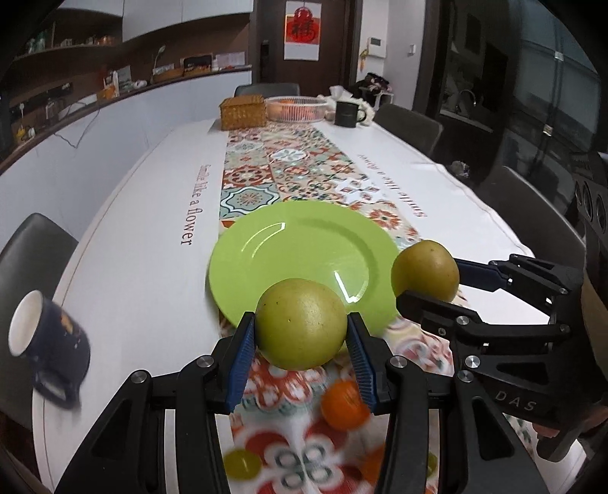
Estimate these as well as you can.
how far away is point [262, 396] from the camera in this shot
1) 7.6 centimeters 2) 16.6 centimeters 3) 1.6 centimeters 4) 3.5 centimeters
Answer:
2
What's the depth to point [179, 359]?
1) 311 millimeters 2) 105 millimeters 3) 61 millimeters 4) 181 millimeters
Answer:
4
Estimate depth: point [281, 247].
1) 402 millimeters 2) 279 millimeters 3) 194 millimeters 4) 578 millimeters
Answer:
2
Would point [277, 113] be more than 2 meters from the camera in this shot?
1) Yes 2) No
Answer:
2
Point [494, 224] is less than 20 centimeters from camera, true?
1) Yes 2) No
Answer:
2
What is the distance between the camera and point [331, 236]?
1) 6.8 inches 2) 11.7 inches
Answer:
2
